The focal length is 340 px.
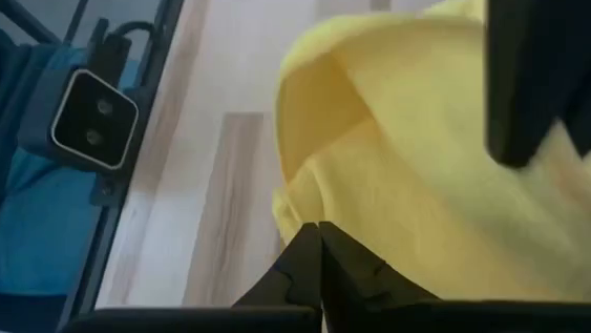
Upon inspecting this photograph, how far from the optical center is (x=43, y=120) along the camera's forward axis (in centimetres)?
15.9

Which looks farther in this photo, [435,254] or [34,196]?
[34,196]

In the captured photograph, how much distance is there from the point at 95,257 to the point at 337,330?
6.65 inches

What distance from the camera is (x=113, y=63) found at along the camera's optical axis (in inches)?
7.93

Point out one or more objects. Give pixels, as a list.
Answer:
- towel (294, 210)

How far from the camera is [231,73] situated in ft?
0.69

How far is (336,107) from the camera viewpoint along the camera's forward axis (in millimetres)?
148

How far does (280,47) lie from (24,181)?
1.475 ft

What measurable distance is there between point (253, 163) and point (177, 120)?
0.06m

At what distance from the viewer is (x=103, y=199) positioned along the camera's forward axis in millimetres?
200

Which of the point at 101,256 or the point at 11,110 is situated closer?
the point at 101,256

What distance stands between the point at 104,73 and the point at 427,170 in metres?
0.18

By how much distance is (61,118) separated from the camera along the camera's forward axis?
0.16 m

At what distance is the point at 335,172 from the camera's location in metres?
0.14

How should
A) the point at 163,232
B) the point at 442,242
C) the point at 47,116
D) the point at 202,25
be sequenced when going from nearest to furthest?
1. the point at 442,242
2. the point at 47,116
3. the point at 163,232
4. the point at 202,25

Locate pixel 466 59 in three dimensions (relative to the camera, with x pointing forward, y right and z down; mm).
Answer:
(137, 67, -42)

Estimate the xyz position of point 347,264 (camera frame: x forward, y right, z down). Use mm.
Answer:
(76, 12, 22)

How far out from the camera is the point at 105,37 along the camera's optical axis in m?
0.20
